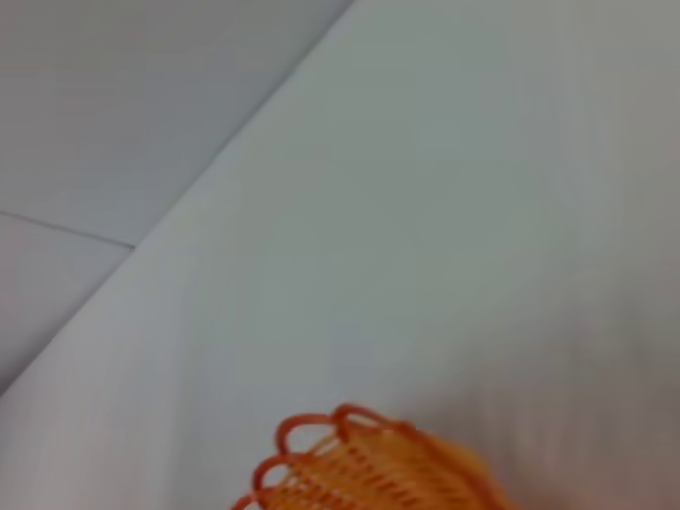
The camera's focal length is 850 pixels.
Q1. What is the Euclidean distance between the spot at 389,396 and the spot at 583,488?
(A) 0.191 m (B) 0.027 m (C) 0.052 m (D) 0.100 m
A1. D

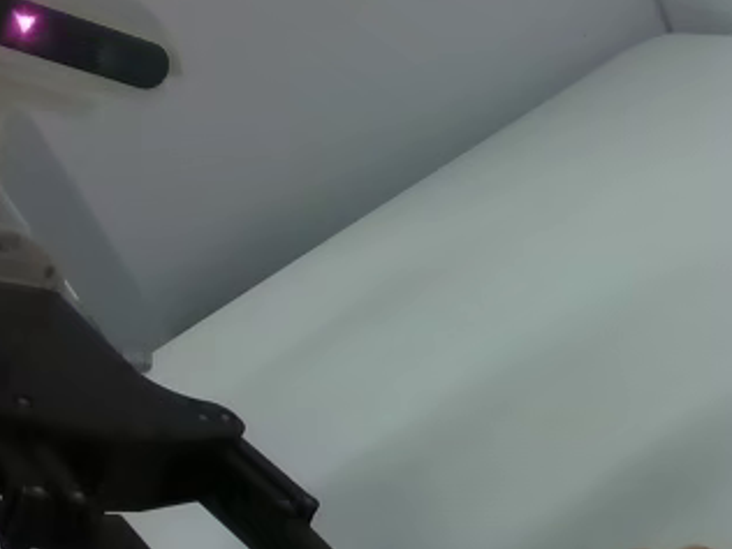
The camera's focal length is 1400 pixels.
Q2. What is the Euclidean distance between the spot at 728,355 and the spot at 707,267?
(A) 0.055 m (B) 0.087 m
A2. B

